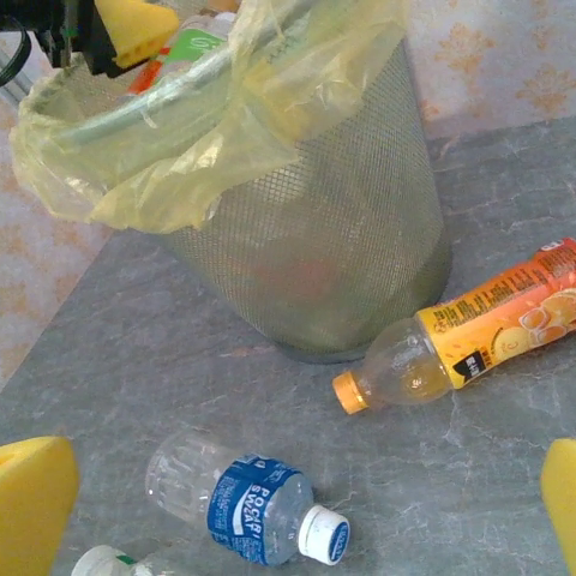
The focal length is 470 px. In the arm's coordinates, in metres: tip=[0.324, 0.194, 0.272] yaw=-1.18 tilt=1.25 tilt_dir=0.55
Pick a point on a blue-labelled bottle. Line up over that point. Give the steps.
Blue-labelled bottle: at (241, 504)
Where the gripper would land: below the picture
Offset right in the picture: about -0.142 m
Offset up in the picture: about 0.068 m
Picture right, in the arm's axes = (cos(yaw), sin(yaw)) = (cos(-1.18), sin(-1.18)) = (0.381, -0.925)
Picture up, in the arm's axes = (-sin(yaw), cos(yaw)) = (0.925, 0.381)
Move = offset right * picture right + offset up * picture up = -0.142 * (0.381, -0.925) + 0.068 * (0.925, 0.381) = (0.009, 0.157) m
Target = tip + move = (0.324, 0.194) + (0.009, 0.157) = (0.333, 0.351) m
Length of the move = sqrt(0.009^2 + 0.157^2) = 0.157 m
Lined up to begin with (within 0.02 m)? 0.157 >= 0.02, so no
